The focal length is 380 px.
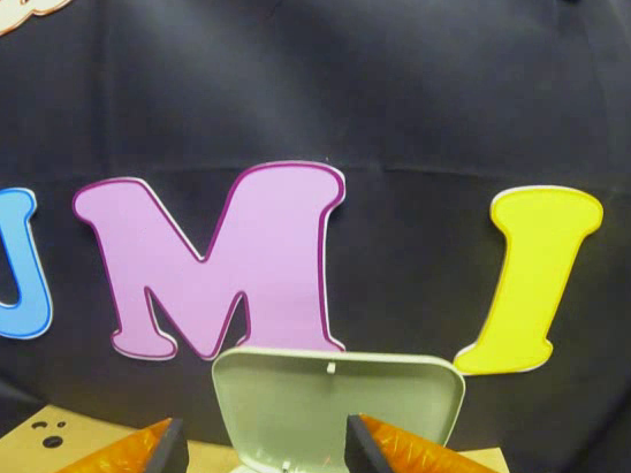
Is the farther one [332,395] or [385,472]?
[332,395]

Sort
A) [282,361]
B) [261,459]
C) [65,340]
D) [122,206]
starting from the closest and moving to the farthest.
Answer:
[282,361]
[261,459]
[122,206]
[65,340]

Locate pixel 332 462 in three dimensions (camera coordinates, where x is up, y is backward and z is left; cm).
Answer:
(-21.9, -26.6, -2.3)

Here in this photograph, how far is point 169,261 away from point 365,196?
0.245 meters

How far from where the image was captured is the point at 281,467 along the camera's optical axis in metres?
0.282

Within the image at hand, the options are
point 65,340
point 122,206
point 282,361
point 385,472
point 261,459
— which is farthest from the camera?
point 65,340

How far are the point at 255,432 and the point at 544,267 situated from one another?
376 millimetres

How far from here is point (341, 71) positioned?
36.0cm

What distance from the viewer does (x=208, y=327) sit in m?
0.447

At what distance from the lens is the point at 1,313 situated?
1.531ft

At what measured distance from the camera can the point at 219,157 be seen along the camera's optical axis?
390 millimetres

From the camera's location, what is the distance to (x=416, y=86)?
35.6 cm

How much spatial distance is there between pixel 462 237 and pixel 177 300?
1.157ft

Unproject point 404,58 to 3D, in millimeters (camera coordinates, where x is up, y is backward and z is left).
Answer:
(218, -349, -103)

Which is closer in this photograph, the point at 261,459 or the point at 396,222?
the point at 261,459

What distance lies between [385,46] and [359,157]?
0.481ft

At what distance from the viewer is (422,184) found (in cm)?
38.0

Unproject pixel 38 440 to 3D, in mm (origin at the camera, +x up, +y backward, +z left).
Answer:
(-521, -538, 614)

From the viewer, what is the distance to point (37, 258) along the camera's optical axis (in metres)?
0.439

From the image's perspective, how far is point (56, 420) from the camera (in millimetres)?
632

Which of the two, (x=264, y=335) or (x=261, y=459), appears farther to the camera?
(x=264, y=335)

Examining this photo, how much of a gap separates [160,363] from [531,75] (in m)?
0.668

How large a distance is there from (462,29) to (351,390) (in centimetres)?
42.5
